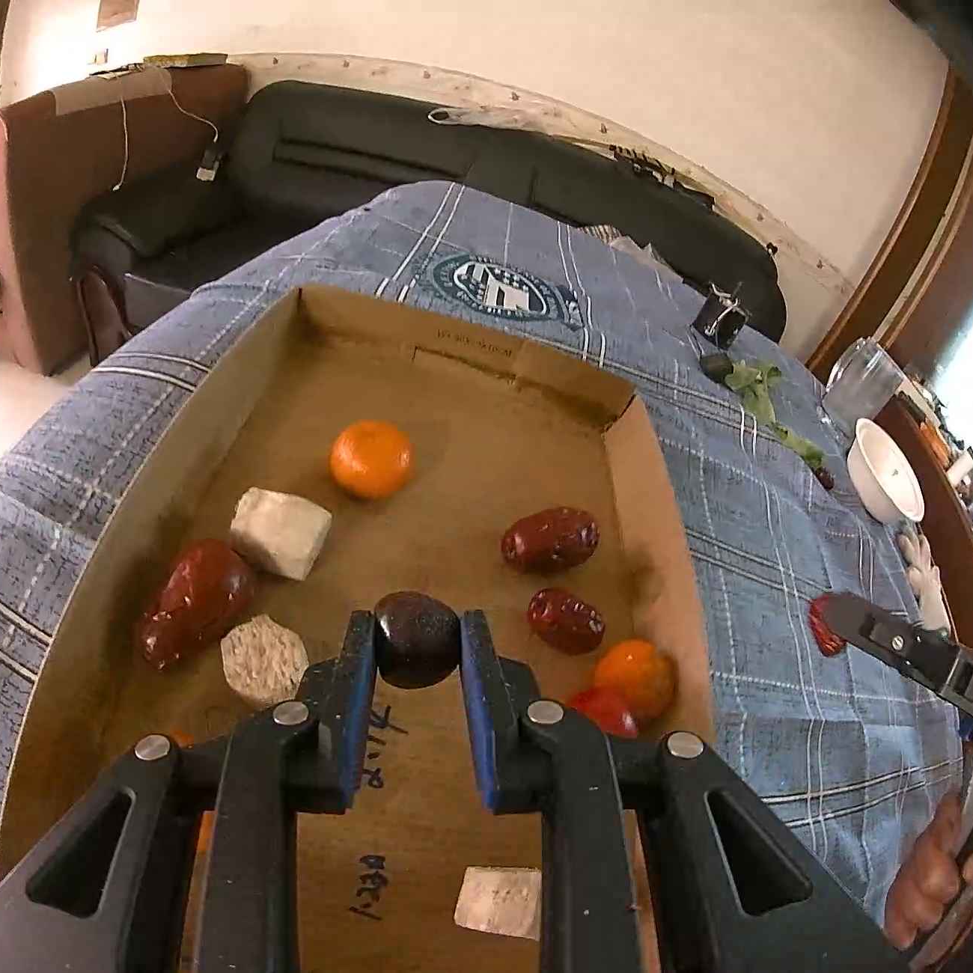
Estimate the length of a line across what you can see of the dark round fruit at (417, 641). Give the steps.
True span ≈ 2.6 cm
Endpoints: (415, 592), (420, 688)
Span in pixels = √((420 - 415)² + (688 - 592)²) = 96 px
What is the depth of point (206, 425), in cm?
17.0
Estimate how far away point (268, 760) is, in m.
0.064
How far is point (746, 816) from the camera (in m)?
0.045
